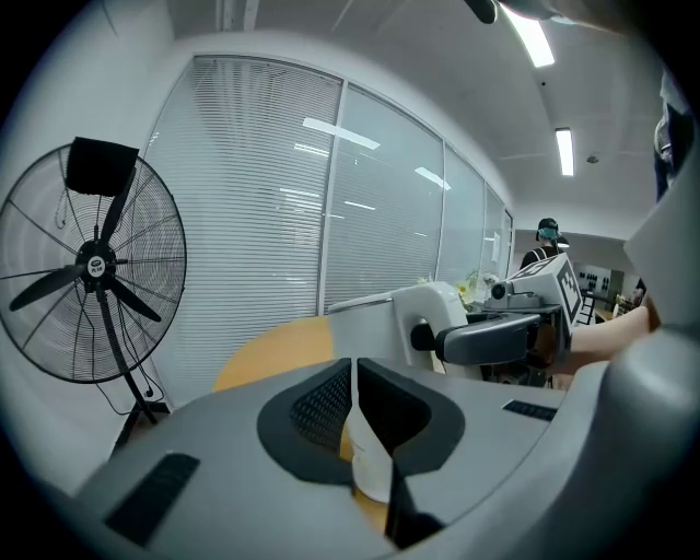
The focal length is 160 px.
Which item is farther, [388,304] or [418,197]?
[418,197]

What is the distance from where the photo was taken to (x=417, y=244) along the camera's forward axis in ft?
4.049

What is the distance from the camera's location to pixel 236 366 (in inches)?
16.16

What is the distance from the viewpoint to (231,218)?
25.85 inches

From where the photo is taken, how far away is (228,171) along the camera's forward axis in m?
0.600

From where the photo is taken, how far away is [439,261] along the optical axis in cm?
141.3

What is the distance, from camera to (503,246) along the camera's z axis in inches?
92.38

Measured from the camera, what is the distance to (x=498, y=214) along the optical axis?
2.060 meters

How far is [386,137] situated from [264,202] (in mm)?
963

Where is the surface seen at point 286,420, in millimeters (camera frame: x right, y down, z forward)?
(-22, 47, 43)

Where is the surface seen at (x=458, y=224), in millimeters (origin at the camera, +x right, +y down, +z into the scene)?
(1121, -572, 1490)

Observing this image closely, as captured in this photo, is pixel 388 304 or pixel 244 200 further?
pixel 244 200

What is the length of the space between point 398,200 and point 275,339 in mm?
1132

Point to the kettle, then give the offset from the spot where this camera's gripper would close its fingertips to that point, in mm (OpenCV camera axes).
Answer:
(427,319), offset (59, -18, 25)

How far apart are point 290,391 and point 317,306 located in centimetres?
90.5

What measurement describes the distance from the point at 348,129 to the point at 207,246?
1.041 metres

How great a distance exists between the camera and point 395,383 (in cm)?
6.6

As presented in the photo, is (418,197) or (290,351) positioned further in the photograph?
(418,197)
